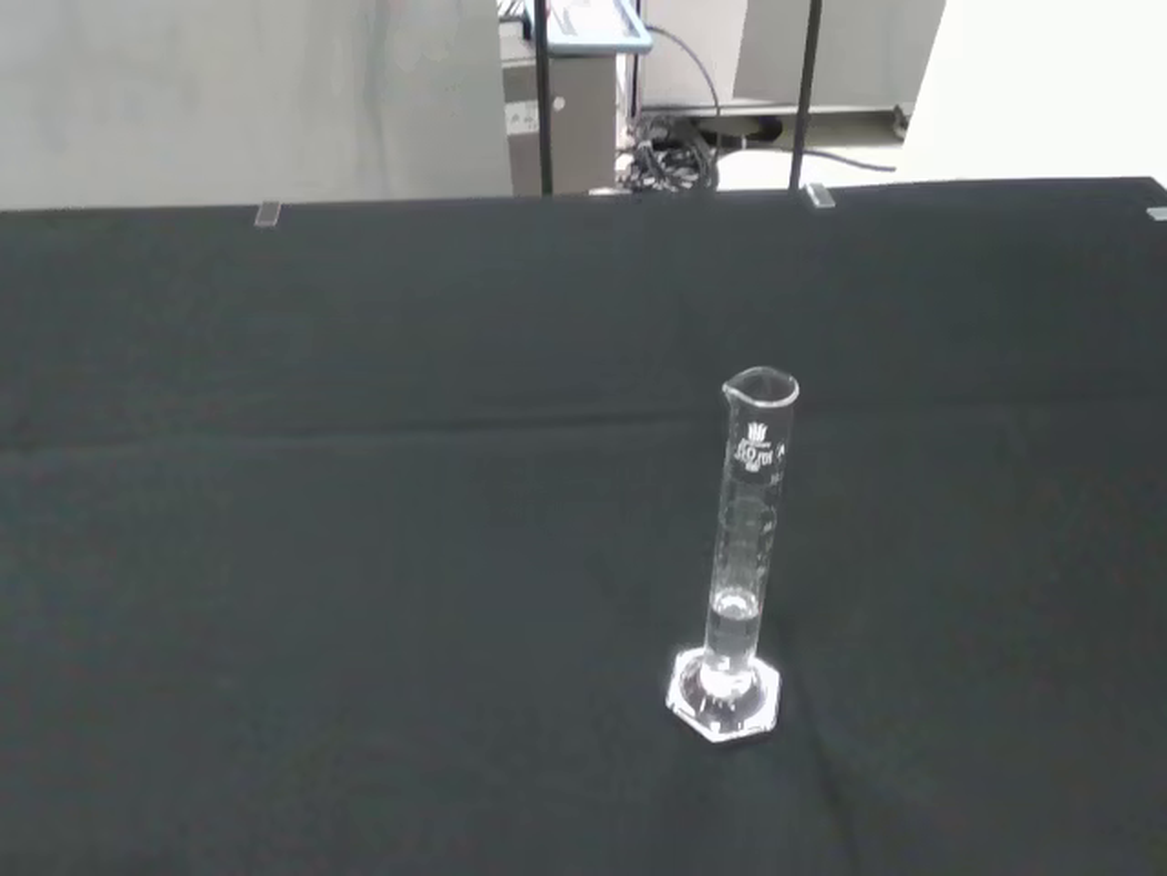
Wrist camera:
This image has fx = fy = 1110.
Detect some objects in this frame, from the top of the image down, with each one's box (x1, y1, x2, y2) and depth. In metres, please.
1. gray metal box: [500, 22, 616, 195], 2.212 m
2. black cable bundle: [624, 119, 718, 192], 2.528 m
3. clear glass graduated cylinder: [700, 369, 799, 699], 0.453 m

